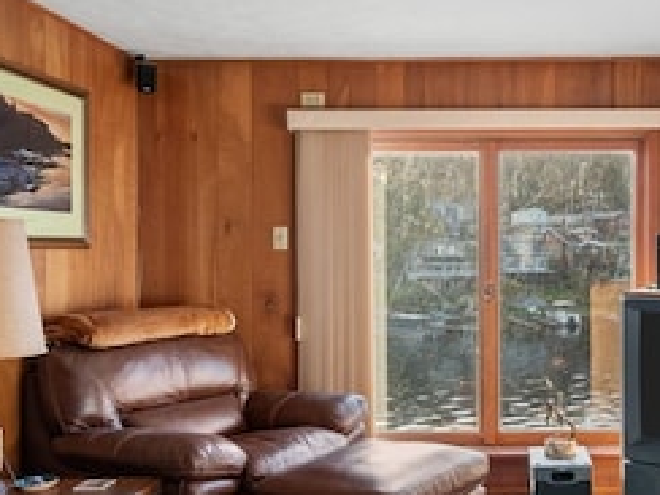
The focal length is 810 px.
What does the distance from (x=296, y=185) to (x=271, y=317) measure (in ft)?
2.36

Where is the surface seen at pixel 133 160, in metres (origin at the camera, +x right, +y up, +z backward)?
(-0.98, 0.46, -4.61)

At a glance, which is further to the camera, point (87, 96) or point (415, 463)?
point (87, 96)

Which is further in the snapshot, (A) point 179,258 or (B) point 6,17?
(A) point 179,258

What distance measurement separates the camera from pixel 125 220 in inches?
178

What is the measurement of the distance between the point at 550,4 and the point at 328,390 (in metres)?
2.25

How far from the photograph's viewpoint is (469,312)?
14.4ft

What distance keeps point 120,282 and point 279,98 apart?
1.25 metres

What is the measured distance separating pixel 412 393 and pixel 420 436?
0.78ft

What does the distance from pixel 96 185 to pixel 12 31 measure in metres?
0.86

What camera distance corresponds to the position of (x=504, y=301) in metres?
4.35

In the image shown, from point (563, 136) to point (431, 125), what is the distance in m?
0.71

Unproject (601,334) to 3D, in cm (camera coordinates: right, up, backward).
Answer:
(148, -47, -424)

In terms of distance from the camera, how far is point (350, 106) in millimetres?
4413

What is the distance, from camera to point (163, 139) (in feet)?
15.2

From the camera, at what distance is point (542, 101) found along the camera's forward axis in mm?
4186

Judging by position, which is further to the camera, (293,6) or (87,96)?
(87,96)

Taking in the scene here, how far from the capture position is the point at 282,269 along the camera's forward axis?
4.52m

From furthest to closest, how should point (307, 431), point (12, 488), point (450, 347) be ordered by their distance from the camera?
point (450, 347) > point (307, 431) > point (12, 488)

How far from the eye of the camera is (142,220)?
465 centimetres

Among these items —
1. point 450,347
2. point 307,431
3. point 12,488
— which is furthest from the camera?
point 450,347

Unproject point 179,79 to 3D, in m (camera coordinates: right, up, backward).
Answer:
(-0.76, 0.90, -4.61)

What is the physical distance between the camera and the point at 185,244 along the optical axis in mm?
4606
